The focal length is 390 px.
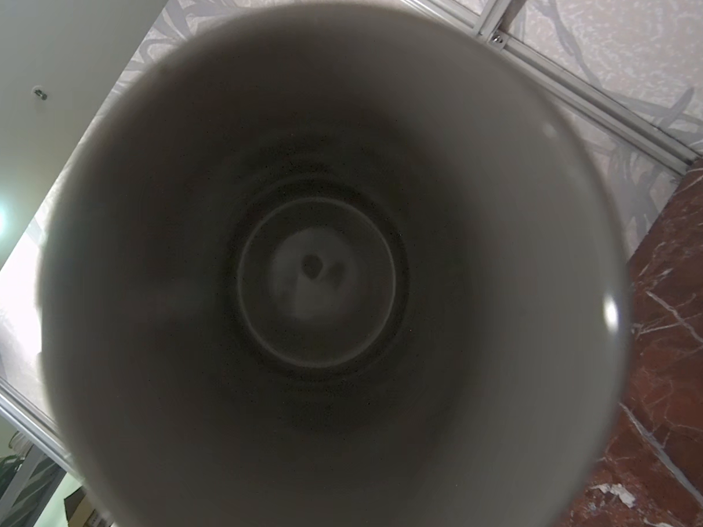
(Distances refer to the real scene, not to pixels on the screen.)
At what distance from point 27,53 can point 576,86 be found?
68.25 inches

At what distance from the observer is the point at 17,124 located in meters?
1.416

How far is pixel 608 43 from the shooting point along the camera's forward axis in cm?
65.0

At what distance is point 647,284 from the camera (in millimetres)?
609

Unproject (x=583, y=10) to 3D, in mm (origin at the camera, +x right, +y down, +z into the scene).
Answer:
(328, -341, 628)

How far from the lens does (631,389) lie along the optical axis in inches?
20.35

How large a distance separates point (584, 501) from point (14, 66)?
193.7cm

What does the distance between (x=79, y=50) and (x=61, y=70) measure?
11.0 cm

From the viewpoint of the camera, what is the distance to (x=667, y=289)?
0.572 meters

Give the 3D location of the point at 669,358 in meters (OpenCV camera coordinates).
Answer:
(0.358, 0.103, 0.500)

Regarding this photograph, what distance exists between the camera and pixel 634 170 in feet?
2.481

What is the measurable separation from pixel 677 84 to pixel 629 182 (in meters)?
0.156

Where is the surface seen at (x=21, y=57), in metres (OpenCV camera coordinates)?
(-1.212, -0.711, 1.306)

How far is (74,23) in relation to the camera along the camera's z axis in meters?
1.429

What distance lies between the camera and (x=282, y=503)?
0.071m

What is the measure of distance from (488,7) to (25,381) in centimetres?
103.8

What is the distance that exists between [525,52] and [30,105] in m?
1.755

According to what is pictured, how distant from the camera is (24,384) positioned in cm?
68.2

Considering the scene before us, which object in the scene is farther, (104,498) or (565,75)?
(565,75)
